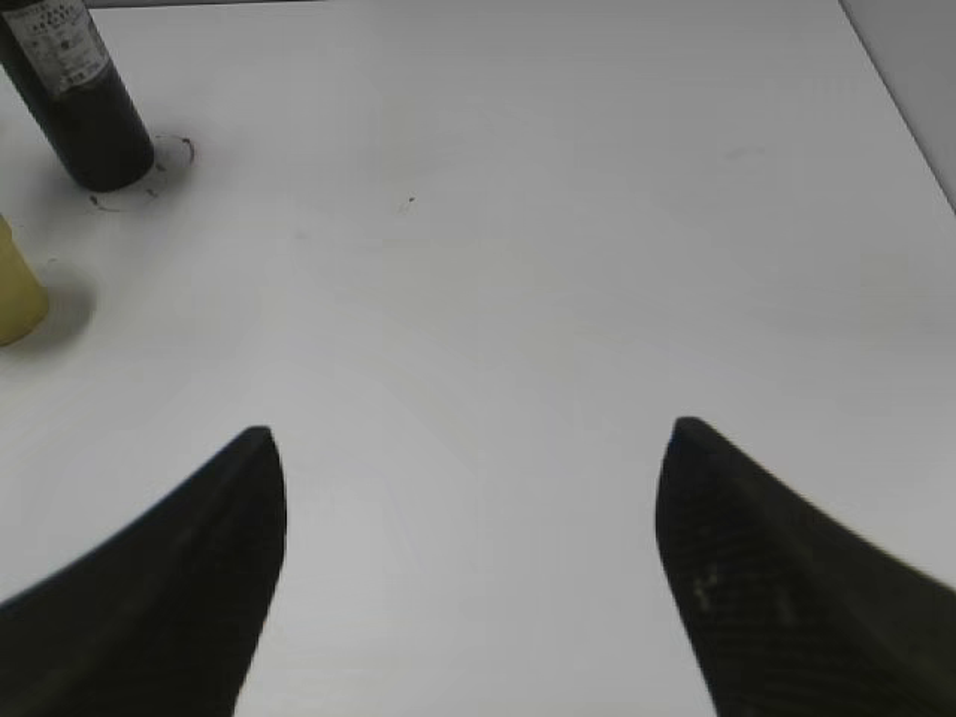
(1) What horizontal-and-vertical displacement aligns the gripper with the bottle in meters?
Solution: Left by 0.217 m / up by 0.016 m
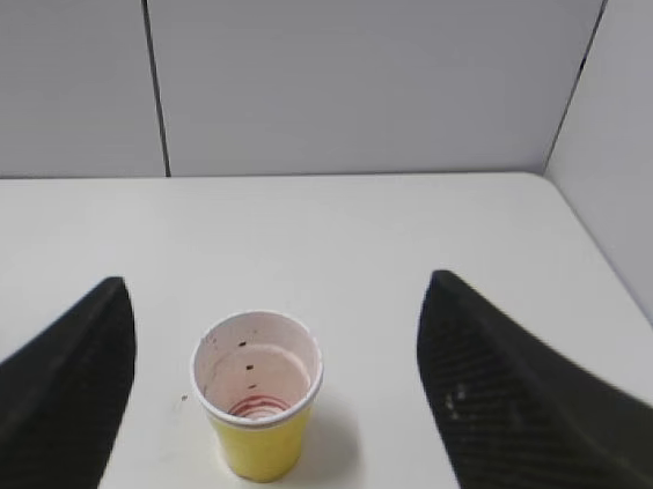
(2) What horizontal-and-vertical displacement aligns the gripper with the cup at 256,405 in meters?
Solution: Left by 0.012 m / down by 0.188 m
